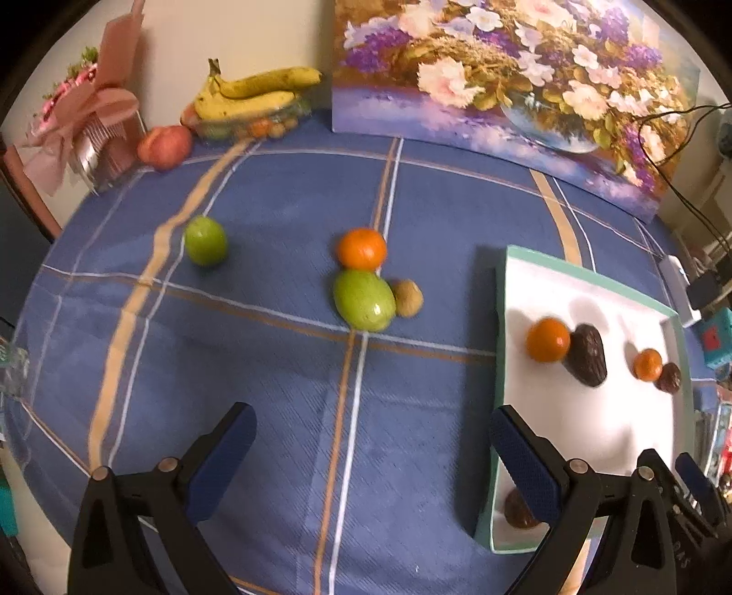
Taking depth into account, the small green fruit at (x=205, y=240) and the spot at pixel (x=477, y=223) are 252 mm apart.
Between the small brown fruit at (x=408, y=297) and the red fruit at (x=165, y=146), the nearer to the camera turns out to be the small brown fruit.
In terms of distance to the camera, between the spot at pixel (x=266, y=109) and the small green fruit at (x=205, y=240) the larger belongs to the spot at pixel (x=266, y=109).
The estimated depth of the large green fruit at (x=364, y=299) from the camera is 182 mm.
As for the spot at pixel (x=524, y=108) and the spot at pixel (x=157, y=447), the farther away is the spot at pixel (x=524, y=108).
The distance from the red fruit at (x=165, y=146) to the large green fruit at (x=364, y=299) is 400 mm.
